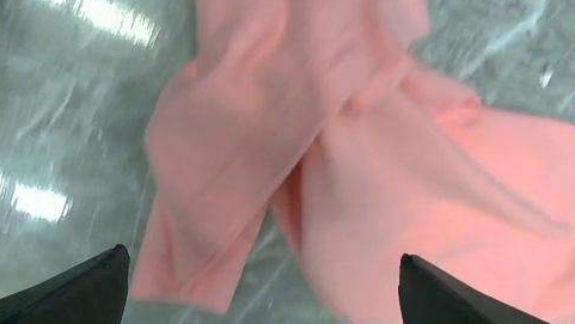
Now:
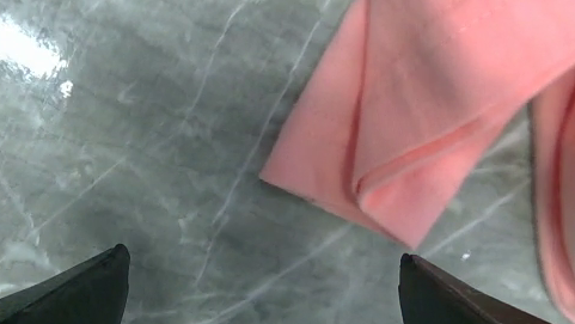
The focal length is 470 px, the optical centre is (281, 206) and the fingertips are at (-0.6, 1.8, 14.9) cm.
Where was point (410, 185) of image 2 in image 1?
[207, 281]
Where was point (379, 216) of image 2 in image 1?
[196, 301]
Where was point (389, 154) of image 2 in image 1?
[190, 270]
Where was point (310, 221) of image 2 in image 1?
[168, 310]
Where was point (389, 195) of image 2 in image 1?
[198, 288]
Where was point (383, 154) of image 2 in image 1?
[187, 271]
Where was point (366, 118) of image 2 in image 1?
[175, 254]
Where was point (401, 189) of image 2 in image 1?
[203, 284]
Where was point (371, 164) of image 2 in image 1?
[183, 275]
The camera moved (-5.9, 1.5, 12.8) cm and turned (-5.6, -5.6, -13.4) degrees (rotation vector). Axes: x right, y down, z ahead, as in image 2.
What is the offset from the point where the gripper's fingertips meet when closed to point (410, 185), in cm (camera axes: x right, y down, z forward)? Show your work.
In image 1: (207, 281)
Lens distortion: small
Corrected for the turn = (207, 281) rotated by (5.6, 5.6, 13.4) degrees = (244, 221)
Disparity in x = 244 − 410 = -166 px
Pixels from centre = 244 − 281 = -37 px
Depth = (focal length × move right − pixels from centre × move ahead) ÷ disparity = (470 × (-5.9) − (-37) × 12.8) ÷ (-166) = (-2773 − (-473.6)) ÷ (-166) = -2299.4 ÷ (-166) = 13.9 cm
Right of the camera = (x − centre x) × depth ÷ focal length = (410 − 281) × 13.9 ÷ 470 = 3.8 cm
Down from the camera = (y − centre y) × depth ÷ focal length = (185 − 206) × 13.9 ÷ 470 = -0.6 cm
From the fingertips = (right, down, depth) − fingertips = (3.8, -0.6, 13.9) − (-0.6, 1.8, 14.9) = (4.4, -2.4, -1.0) cm
Between the fingers? no
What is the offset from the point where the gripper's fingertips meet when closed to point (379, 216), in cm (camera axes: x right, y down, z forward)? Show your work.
In image 1: (196, 301)
Lens distortion: small
Corrected for the turn = (196, 301) rotated by (5.6, 5.6, 13.4) degrees = (229, 237)
Disparity in x = 229 − 379 = -150 px
Pixels from centre = 229 − 281 = -52 px
Depth = (focal length × move right − pixels from centre × move ahead) ÷ disparity = (470 × (-5.9) − (-52) × 12.8) ÷ (-150) = (-2773 − (-665.6)) ÷ (-150) = -2107.4 ÷ (-150) = 14.0 cm
Right of the camera = (x − centre x) × depth ÷ focal length = (379 − 281) × 14.0 ÷ 470 = 2.9 cm
Down from the camera = (y − centre y) × depth ÷ focal length = (216 − 206) × 14.0 ÷ 470 = 0.3 cm
From the fingertips = (right, down, depth) − fingertips = (2.9, 0.3, 14.0) − (-0.6, 1.8, 14.9) = (3.5, -1.5, -0.9) cm
Between the fingers? maybe
